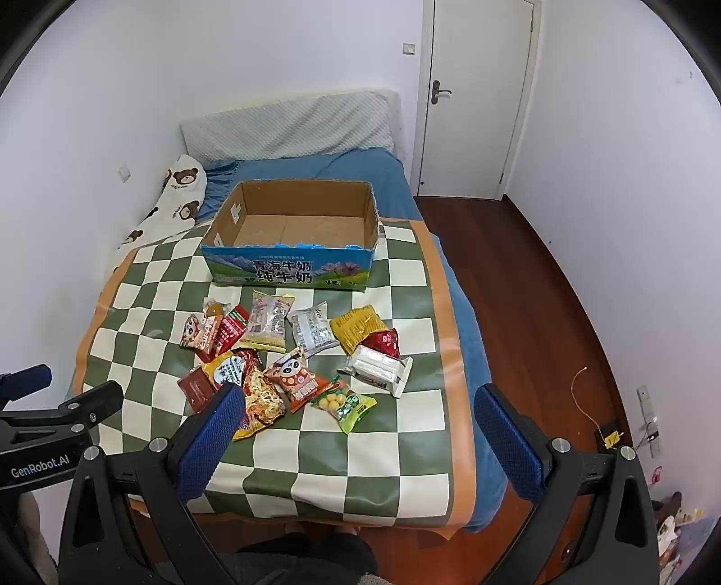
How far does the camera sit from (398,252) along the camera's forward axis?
635 mm

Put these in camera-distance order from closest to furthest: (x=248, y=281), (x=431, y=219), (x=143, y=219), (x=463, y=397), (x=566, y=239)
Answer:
(x=463, y=397) → (x=248, y=281) → (x=143, y=219) → (x=566, y=239) → (x=431, y=219)

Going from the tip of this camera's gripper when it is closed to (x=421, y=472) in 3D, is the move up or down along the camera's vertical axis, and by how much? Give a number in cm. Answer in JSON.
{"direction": "down", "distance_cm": 22.8}

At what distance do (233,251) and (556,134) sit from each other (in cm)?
215.4

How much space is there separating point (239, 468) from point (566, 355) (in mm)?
1703

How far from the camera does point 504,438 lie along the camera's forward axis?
0.09 m

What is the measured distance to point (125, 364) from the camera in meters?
0.45

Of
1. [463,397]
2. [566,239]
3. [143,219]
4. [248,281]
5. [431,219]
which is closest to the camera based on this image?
[463,397]

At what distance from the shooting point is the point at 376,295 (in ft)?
1.89

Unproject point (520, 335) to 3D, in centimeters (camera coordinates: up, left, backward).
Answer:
(-16.3, -91.9, -139.0)

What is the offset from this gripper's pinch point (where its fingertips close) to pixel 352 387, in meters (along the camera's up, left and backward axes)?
(-0.111, 0.014, -0.363)

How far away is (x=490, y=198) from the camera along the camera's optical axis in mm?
2263

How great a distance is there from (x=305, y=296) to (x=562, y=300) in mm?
1800

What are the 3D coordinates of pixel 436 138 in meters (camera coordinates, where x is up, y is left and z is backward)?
(1.294, -0.590, -1.790)

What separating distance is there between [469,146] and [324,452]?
2296mm

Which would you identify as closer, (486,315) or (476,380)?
(476,380)

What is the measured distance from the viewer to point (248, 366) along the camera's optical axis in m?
0.48

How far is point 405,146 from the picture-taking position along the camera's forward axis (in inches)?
71.94

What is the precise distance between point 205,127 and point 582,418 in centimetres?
302.1

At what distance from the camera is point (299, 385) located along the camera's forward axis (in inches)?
18.27

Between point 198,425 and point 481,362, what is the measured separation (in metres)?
0.54

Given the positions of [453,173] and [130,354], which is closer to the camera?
[130,354]

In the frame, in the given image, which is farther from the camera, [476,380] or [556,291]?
[556,291]

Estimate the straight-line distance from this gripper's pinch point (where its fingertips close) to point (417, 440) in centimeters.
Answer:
35.2

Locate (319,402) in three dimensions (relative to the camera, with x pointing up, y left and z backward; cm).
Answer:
(-16.9, 7.0, -46.9)

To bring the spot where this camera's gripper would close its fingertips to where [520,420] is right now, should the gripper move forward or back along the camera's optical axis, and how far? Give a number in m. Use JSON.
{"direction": "back", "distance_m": 0.046}

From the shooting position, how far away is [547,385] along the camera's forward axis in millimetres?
1195
